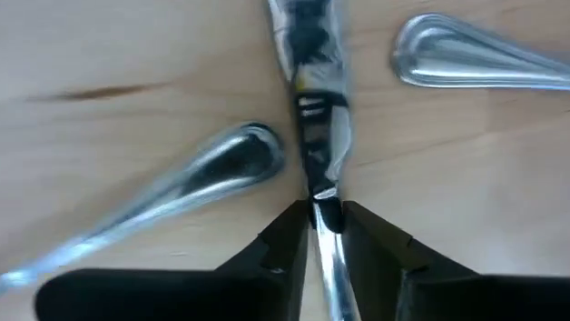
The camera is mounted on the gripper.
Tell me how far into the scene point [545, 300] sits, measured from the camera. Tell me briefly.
Close to 0.033 m.
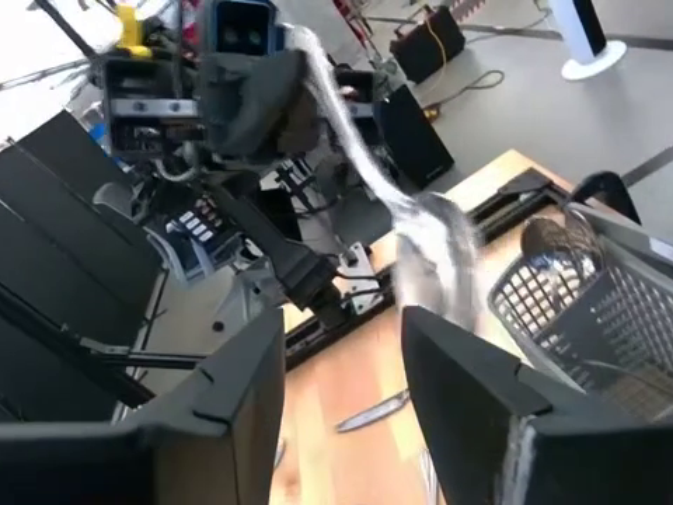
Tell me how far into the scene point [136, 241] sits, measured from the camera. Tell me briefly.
Close to 3.533 m.
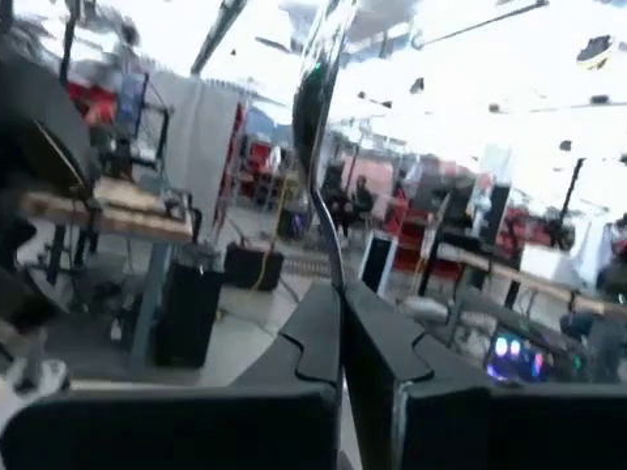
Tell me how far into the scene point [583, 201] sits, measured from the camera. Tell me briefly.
Close to 3.715 m.
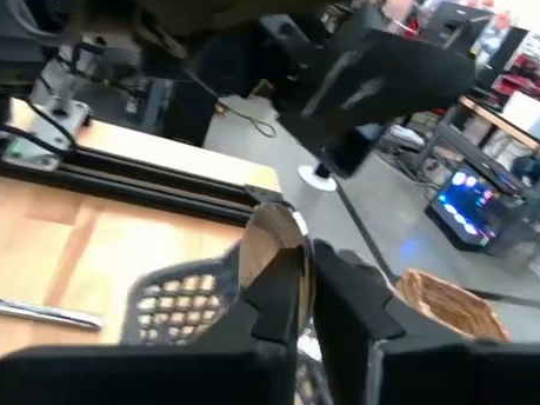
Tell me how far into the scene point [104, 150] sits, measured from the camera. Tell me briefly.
Close to 0.533 m.
